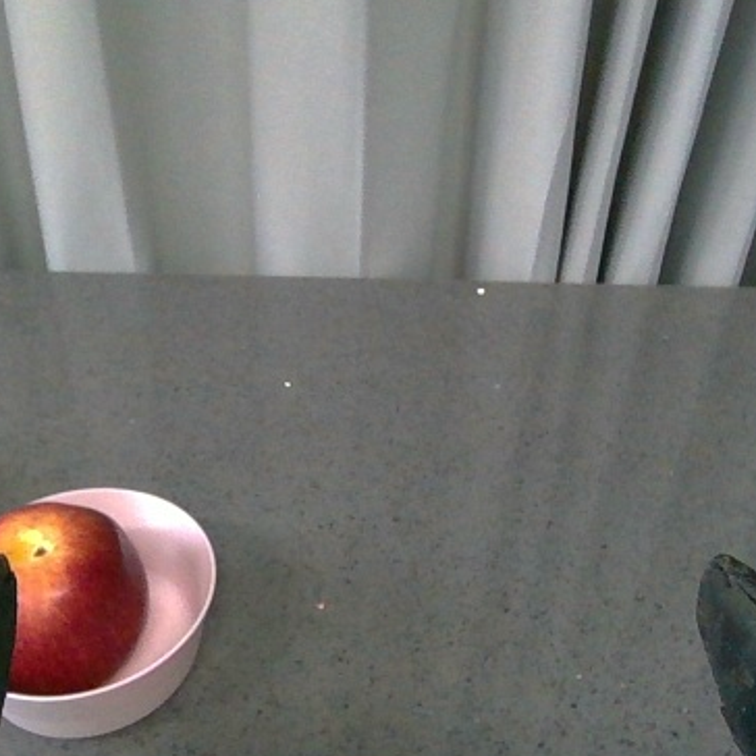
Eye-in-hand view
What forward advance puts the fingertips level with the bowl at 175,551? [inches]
9.3 inches.
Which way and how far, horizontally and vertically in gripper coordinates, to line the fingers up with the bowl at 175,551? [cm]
6.4 centimetres to the left, 19.9 centimetres down.
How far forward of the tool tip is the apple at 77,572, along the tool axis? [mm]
178 millimetres.
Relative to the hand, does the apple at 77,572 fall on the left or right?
Left.
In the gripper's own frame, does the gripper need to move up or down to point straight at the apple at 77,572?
Down.
